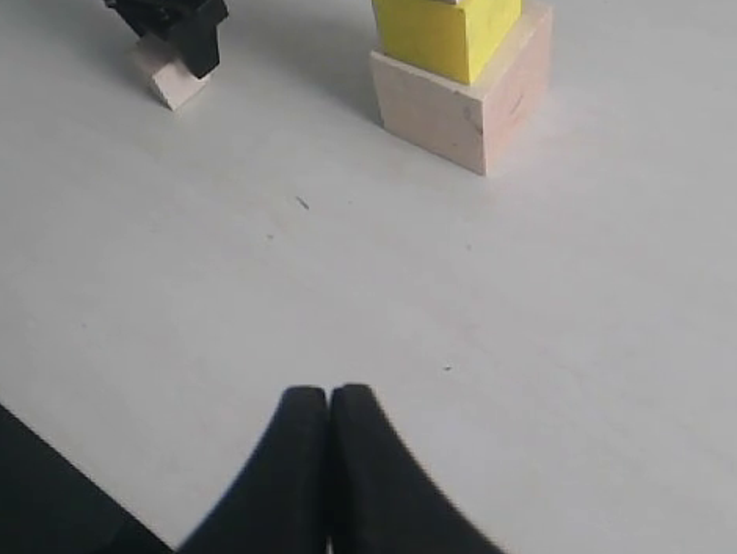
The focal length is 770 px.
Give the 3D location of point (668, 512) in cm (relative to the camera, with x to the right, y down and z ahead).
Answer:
(14.7, 11.5, 40.1)

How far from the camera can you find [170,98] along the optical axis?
561 mm

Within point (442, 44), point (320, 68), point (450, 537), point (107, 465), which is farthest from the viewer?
point (320, 68)

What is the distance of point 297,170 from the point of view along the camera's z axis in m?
0.528

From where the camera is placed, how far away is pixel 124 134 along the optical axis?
569mm

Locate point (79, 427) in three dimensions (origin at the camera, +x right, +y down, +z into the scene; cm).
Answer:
(-17.8, 9.2, 47.3)

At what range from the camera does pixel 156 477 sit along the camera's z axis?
0.452 metres

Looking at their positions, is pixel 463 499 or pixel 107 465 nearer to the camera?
pixel 463 499

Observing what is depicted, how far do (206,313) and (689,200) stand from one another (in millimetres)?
302

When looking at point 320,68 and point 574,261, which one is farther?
point 320,68

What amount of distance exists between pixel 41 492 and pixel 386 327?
229 millimetres

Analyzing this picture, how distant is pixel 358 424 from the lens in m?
0.102

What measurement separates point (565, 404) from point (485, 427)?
0.045 meters

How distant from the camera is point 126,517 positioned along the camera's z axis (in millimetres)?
448

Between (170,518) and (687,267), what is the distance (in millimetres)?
325

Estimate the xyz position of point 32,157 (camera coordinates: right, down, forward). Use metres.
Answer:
(-0.257, -0.091, 0.575)

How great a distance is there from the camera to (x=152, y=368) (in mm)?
482

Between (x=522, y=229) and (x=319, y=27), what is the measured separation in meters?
0.232

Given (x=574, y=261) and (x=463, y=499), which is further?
(x=574, y=261)

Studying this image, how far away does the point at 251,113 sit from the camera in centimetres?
55.7

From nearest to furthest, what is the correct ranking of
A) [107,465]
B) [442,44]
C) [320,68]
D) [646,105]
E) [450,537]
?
[450,537] → [442,44] → [107,465] → [646,105] → [320,68]

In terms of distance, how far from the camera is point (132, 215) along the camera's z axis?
535 mm

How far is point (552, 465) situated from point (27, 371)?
1.076 ft
